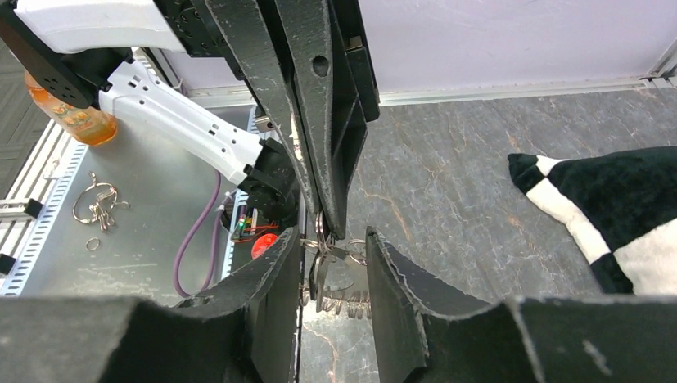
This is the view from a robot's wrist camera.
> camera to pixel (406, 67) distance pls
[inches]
28.8
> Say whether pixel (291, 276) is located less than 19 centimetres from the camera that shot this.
Yes.
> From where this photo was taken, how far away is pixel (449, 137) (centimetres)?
65.8
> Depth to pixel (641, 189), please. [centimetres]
42.9
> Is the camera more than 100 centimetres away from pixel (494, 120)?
No.
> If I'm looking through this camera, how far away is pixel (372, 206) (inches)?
23.5
